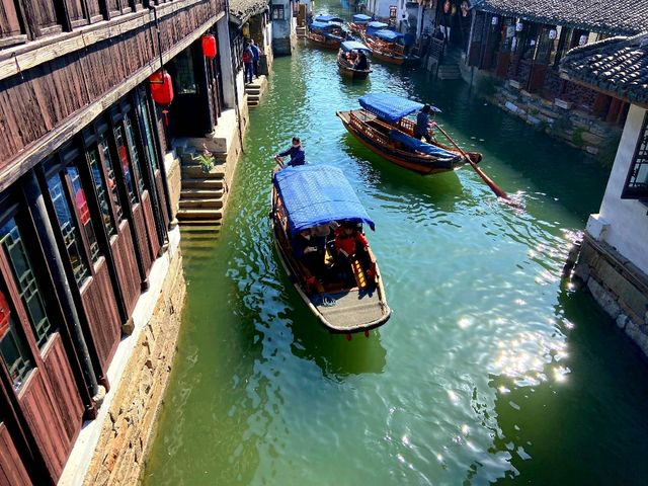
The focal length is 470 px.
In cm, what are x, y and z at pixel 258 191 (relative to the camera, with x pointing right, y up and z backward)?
(-233, 182, -1686)

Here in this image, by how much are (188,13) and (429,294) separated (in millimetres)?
9504

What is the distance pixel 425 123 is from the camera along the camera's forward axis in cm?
1862

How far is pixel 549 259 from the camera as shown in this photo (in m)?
13.4

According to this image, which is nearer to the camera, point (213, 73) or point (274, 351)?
point (274, 351)

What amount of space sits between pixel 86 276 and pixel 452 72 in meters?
32.8

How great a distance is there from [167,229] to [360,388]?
5451 millimetres

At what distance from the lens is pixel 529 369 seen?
9.91 m

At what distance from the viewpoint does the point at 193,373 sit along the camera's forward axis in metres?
9.65

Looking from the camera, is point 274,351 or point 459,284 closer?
point 274,351

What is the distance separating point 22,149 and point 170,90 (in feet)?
17.9

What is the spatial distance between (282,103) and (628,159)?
19.8 metres

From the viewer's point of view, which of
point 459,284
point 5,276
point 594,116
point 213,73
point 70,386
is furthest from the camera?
point 594,116

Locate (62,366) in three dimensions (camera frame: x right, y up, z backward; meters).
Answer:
(-3.20, -1.50, -5.79)

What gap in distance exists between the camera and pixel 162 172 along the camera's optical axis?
33.4 ft

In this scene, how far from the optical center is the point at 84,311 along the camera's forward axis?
6.16m

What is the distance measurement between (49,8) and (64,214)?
2385mm

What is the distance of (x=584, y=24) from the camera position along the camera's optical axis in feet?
64.3

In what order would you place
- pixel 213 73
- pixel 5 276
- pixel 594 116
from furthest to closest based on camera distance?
pixel 594 116, pixel 213 73, pixel 5 276

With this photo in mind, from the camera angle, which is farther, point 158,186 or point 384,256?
point 384,256

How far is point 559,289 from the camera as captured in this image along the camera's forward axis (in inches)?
483

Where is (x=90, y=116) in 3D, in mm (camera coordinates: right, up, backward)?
(-2949, 1593, -5977)

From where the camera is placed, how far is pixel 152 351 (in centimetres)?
864
